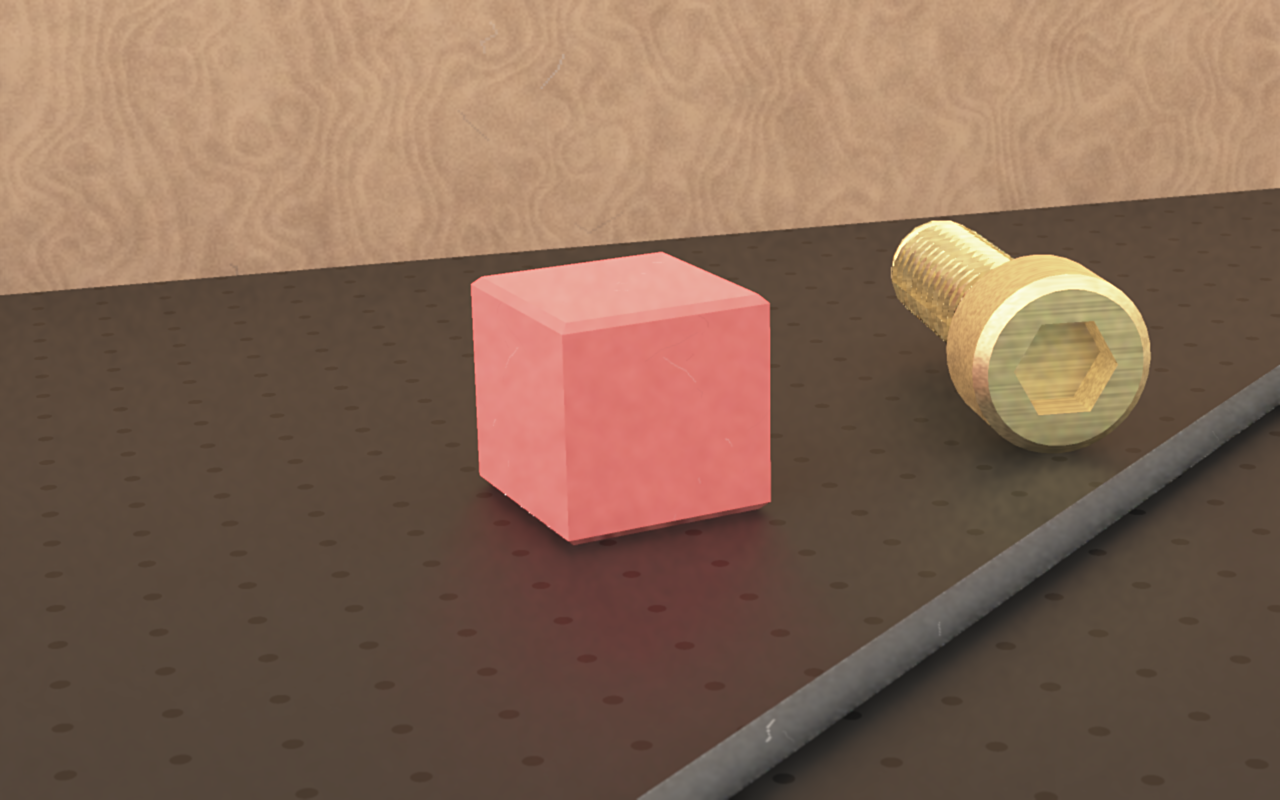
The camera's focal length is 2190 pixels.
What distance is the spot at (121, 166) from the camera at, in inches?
Depth: 19.2 in.
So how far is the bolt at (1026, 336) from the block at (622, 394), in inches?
2.9 in
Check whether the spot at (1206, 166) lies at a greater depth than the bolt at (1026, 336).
Yes
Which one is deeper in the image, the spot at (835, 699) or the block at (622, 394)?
The block at (622, 394) is farther.
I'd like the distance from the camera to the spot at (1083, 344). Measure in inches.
Looks like 14.6 in.
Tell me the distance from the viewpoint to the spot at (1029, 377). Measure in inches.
Close to 14.6 in.
